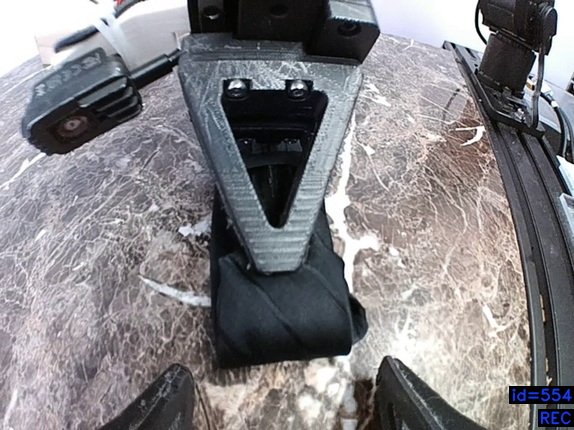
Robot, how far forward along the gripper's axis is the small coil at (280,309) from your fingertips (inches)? Around 0.4 inches forward.
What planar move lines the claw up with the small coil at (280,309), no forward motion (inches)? Move 0.1 inches to the left and 0.9 inches up.
